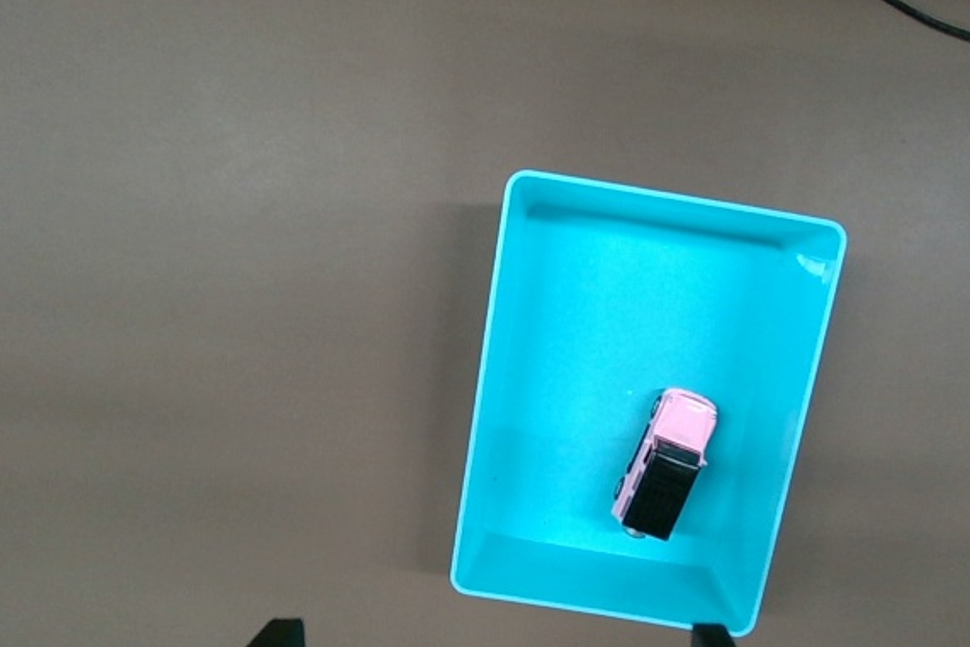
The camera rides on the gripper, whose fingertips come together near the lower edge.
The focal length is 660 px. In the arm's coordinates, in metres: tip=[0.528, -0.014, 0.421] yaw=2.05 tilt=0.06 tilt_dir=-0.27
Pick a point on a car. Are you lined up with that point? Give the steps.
Car: pixel (651, 493)
Spot straight below the gripper: (549, 390)
Offset right in the picture ≈ 0.084 m
Offset up in the picture ≈ -0.079 m
Picture right, in the arm's axes = (cos(yaw), sin(yaw)) = (cos(2.05), sin(2.05)) = (-0.461, 0.887)
Picture up, in the arm's axes = (-sin(yaw), cos(yaw)) = (-0.887, -0.461)
Move = offset right × picture right + offset up × picture up = 0.084 × (-0.461, 0.887) + (-0.079) × (-0.887, -0.461) = (0.031, 0.111) m
Goal = tip + move = (0.528, -0.014) + (0.031, 0.111) = (0.559, 0.097) m
Distance to move = √(0.031² + 0.111²) = 0.115 m
Lined up (within 0.02 m)? 0.115 ≥ 0.02, so no
